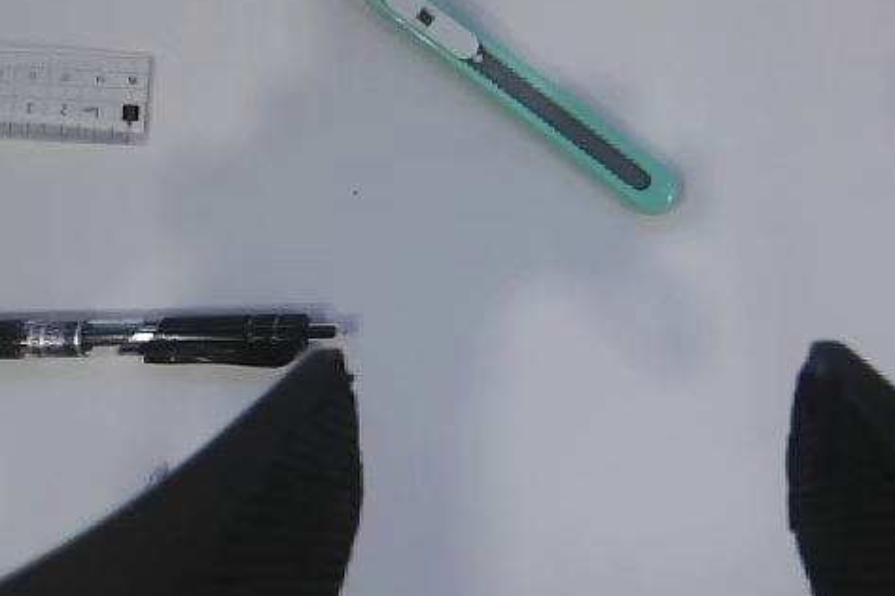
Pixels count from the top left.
Quick one: lateral offset from the jaws to the ruler at <35, 91>?
(A) left: 6.5 inches
(B) right: 6.5 inches
-> (A) left: 6.5 inches
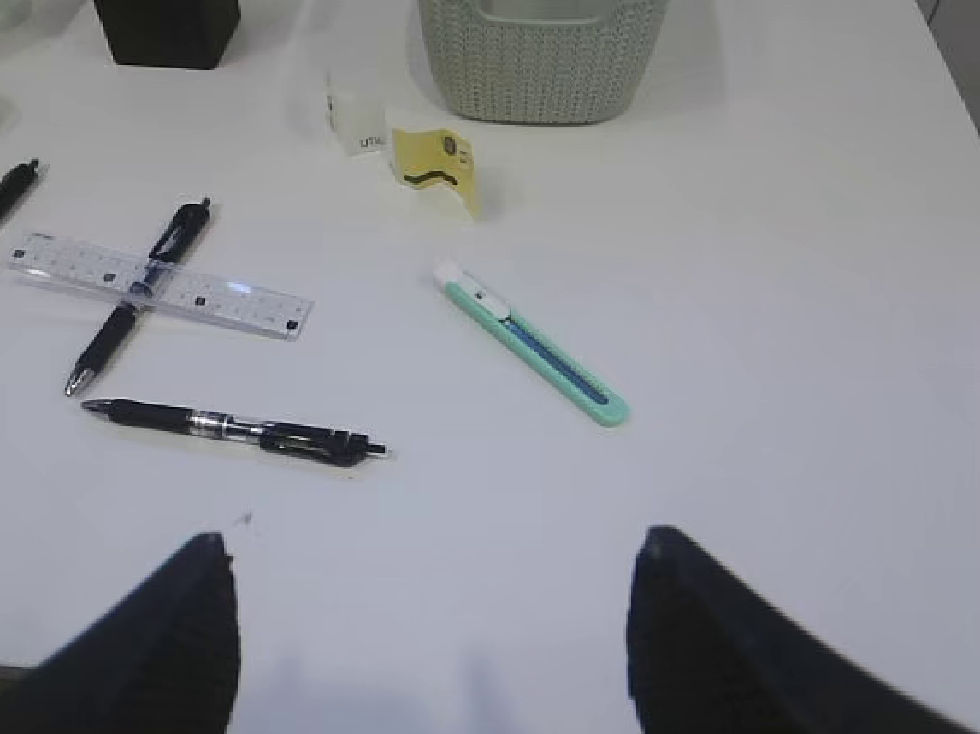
Quick one: lateral offset from the jaws to the black pen at <342, 449>?
(A) left: 1.4 inches
(B) right: 1.4 inches
-> (A) left: 1.4 inches
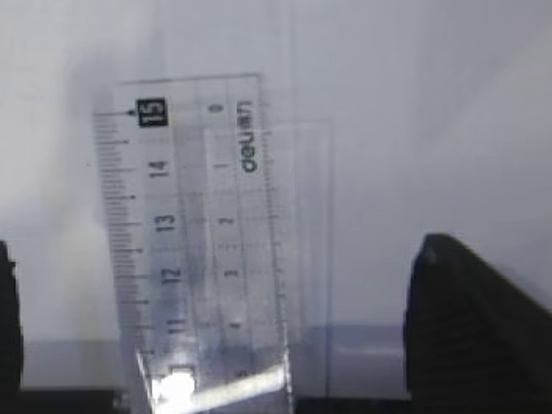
Quick one: lateral offset from the jaws to the ruler at <188, 190>?
-> Left: 0.1 inches.
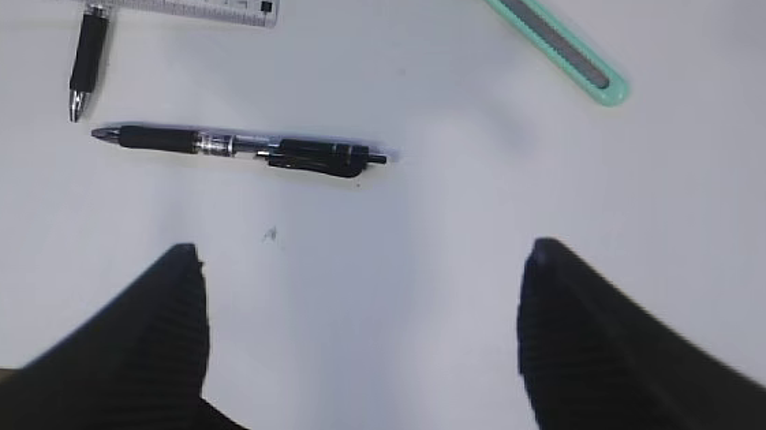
Quick one: lateral offset from the jaws to the black pen at <332, 159>?
-> Left: 0.4 inches.
